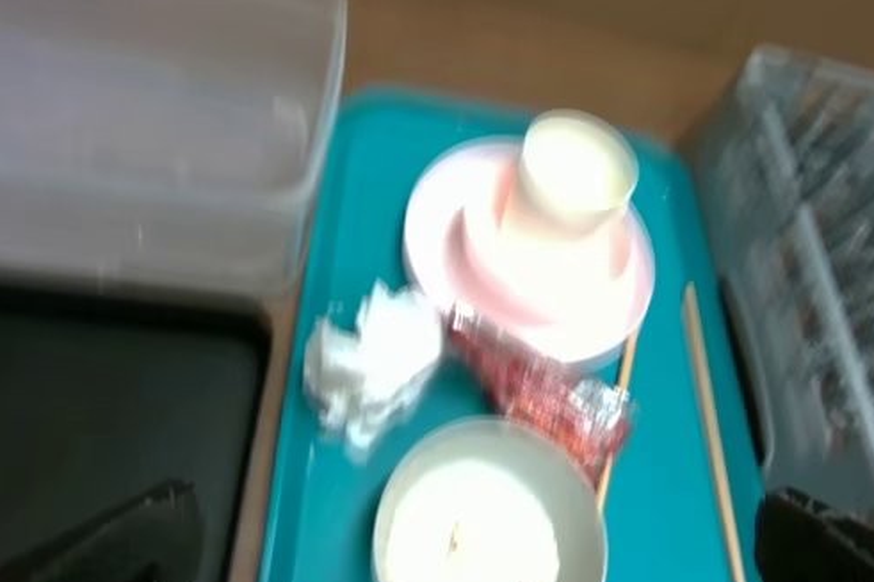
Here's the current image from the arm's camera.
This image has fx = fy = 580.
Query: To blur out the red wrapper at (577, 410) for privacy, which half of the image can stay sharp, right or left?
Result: left
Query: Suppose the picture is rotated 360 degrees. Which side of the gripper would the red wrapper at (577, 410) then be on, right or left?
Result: right
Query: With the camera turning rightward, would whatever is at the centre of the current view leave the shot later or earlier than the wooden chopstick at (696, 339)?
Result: earlier
